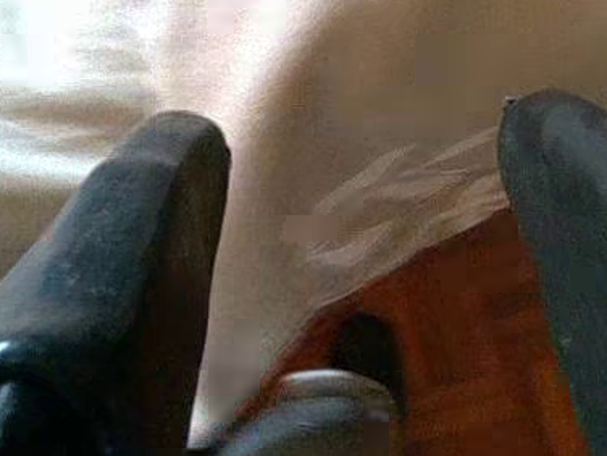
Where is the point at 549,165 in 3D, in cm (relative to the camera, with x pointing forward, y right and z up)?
(7.9, 3.1, 0.8)

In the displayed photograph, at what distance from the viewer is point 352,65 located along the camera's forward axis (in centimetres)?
12.1

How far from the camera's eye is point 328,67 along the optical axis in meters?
0.120

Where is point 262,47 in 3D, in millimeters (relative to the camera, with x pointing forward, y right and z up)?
(120, -8, 33)

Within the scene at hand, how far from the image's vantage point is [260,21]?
12.0 centimetres

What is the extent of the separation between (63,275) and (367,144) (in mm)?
99

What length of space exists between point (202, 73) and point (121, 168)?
0.208 ft

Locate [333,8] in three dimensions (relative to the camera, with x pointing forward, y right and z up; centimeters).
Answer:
(11.2, 0.5, 3.8)

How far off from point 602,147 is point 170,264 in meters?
0.049

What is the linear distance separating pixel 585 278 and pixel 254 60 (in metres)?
0.075

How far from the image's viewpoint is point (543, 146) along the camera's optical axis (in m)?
0.081

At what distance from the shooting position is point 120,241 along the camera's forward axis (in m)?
0.063

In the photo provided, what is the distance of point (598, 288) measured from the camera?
69mm

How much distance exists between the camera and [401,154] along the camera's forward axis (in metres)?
0.160

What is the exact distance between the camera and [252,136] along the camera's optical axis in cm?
12.7

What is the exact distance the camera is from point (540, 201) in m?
0.084
